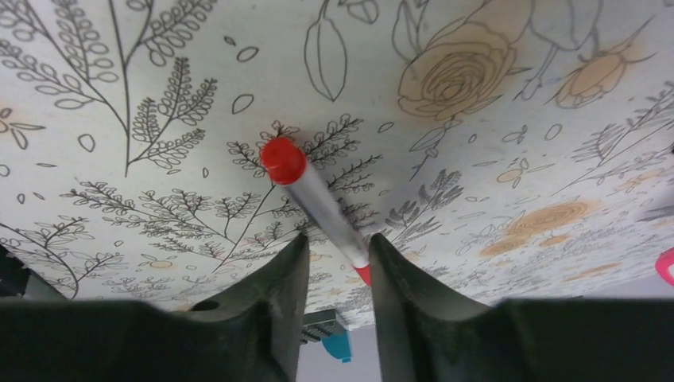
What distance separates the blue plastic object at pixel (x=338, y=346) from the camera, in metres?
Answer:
0.393 m
